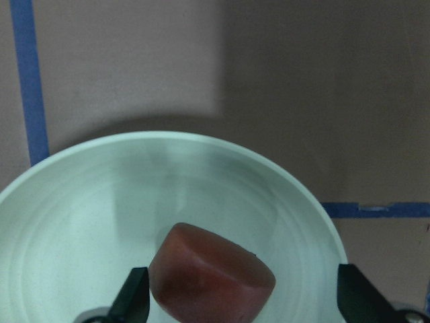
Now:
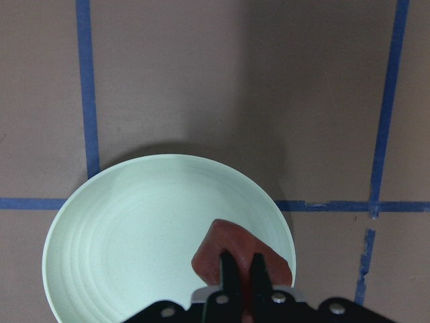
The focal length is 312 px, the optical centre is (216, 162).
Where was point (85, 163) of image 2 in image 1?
[26, 146]
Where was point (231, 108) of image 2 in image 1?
[255, 60]
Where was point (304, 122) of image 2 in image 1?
[366, 84]
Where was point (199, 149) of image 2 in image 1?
[204, 126]
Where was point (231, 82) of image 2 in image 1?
[256, 17]
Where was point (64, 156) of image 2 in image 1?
out of view
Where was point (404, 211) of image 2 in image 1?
out of view
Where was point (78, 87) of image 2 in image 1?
[7, 23]
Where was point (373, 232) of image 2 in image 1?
out of view
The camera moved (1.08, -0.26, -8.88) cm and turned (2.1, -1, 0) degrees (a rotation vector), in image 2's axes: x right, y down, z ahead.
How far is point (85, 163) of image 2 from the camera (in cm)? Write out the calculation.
Same point in image 1: (26, 146)
Lens distortion: small
Corrected for the turn = (26, 146) rotated by (-2.1, 1, 0) degrees = (34, 158)
Disparity in x = 34 − 85 = -51 px
Pixels from centre = 34 − 216 = -182 px
Depth = (focal length × move right − pixels from centre × move ahead) ÷ disparity = (312 × 1.08 − (-182) × (-8.88)) ÷ (-51) = (336.96 − 1616.16) ÷ (-51) = -1279.2 ÷ (-51) = 25.1 cm
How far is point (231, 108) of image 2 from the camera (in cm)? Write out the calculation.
Same point in image 1: (255, 60)
Lens distortion: small
Corrected for the turn = (255, 60) rotated by (-2.1, 1, 0) degrees = (260, 72)
Disparity in y = 72 − 108 = -36 px
Pixels from centre = 72 − 162 = -90 px
Depth = (focal length × move down − pixels from centre × move ahead) ÷ disparity = (312 × (-0.26) − (-90) × (-8.88)) ÷ (-36) = (-81.12 − 799.2) ÷ (-36) = -880.32 ÷ (-36) = 24.5 cm
